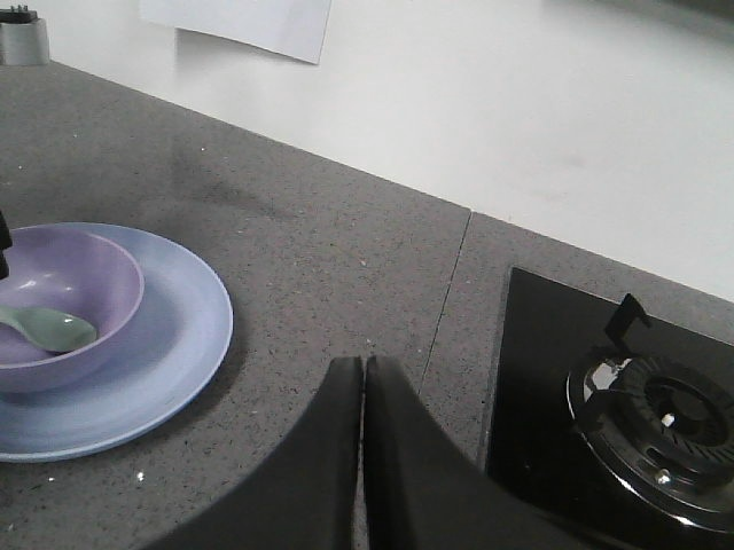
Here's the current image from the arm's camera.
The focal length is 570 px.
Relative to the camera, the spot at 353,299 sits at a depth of 20.9 in.
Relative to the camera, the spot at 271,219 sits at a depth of 23.8 in.
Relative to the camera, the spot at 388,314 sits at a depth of 20.7 in.
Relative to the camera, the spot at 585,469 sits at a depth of 16.9 in.
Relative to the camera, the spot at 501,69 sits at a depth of 24.6 in.
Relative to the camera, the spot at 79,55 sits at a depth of 30.3 in.
